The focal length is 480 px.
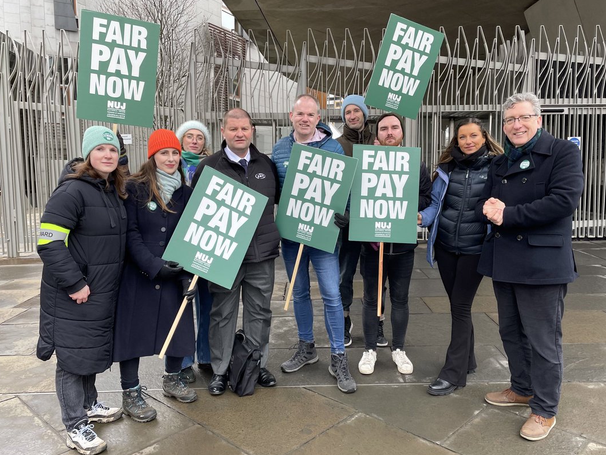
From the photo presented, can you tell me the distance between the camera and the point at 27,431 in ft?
9.92

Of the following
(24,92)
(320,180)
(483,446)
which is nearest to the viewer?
(483,446)

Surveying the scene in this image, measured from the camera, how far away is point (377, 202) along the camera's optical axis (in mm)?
3662

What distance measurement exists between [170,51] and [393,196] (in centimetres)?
1247

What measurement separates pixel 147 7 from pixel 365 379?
49.2 feet

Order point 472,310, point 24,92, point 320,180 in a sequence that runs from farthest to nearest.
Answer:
point 24,92
point 472,310
point 320,180

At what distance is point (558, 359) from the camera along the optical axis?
2937 millimetres

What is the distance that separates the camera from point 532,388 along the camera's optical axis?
317cm

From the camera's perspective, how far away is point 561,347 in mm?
2954

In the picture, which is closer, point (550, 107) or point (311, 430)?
point (311, 430)

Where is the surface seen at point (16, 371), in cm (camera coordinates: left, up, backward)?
(235, -118, -394)

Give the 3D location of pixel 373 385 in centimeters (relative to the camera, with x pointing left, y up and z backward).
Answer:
(-54, -119, -364)

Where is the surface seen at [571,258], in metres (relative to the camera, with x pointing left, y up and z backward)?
(-1.61, -0.19, -2.90)

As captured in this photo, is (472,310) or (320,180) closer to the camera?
(320,180)

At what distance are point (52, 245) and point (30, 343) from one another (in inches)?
98.2

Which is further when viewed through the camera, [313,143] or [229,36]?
[229,36]

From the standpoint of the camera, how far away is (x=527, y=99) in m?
2.93

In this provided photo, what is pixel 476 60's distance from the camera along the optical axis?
921 centimetres

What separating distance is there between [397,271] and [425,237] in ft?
19.4

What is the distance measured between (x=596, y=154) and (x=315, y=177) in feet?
27.1

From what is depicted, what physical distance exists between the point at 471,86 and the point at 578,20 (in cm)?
518

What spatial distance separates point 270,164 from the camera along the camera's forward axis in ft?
12.2

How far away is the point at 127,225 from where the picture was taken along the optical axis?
3.09 metres
